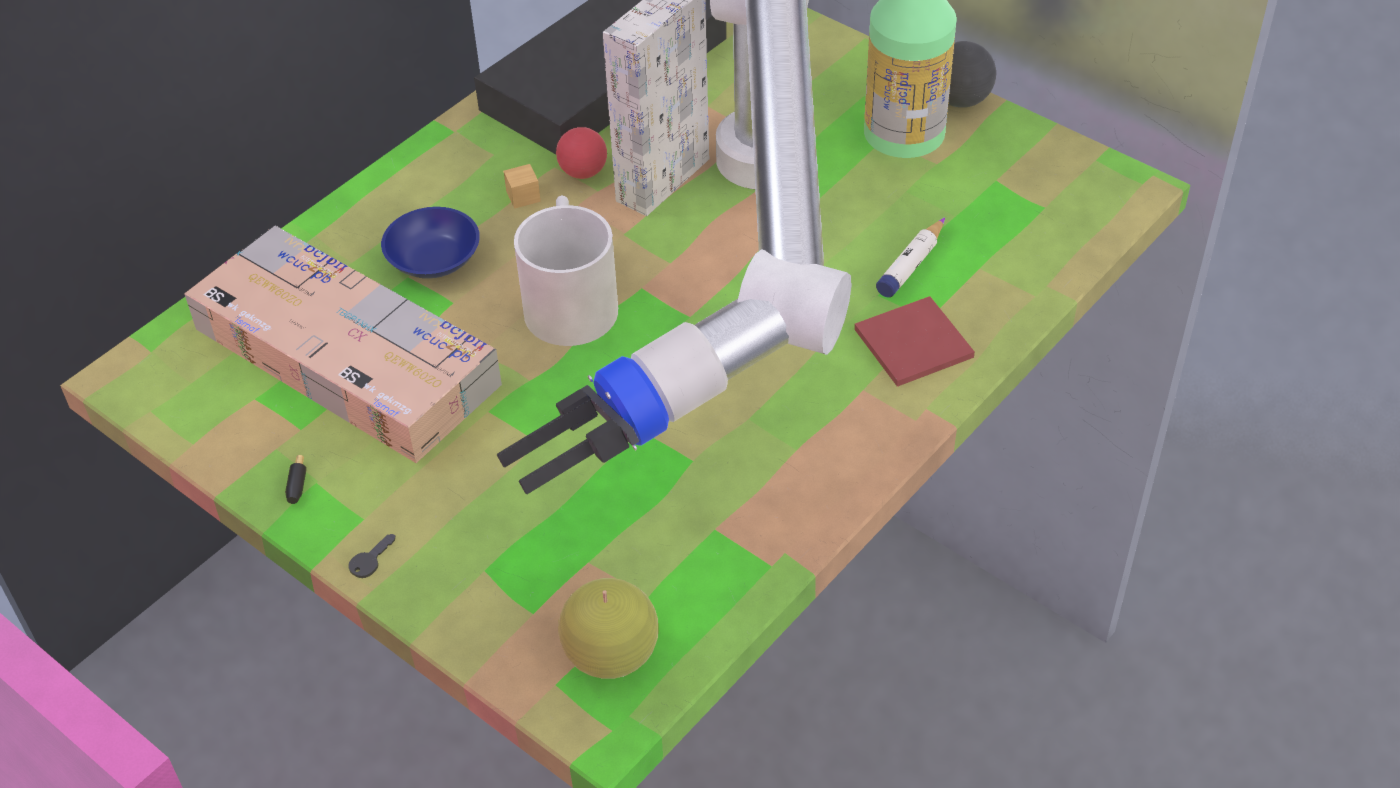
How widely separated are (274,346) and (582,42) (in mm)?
425

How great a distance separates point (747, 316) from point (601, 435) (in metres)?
0.13

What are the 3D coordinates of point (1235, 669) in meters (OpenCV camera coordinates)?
(0.601, 0.309, 2.028)

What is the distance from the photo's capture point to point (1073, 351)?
1795 mm

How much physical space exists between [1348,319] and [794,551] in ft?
4.57

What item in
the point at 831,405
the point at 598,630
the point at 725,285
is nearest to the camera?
the point at 598,630

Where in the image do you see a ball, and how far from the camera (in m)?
[581, 153], 1.496 m

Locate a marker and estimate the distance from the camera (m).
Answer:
(909,260), 1.429 m

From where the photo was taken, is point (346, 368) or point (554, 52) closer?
point (346, 368)

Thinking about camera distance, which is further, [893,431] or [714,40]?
[714,40]

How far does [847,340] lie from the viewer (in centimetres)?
139.4

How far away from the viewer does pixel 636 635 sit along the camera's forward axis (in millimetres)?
1157

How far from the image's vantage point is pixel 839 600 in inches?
82.84

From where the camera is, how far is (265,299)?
4.531 feet

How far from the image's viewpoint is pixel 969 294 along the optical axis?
142.5cm

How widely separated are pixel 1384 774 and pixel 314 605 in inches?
47.58

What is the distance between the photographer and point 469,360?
1333mm

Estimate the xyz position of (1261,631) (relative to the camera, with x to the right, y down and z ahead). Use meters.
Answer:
(0.640, 0.271, 2.062)

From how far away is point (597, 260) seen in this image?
1.35 metres
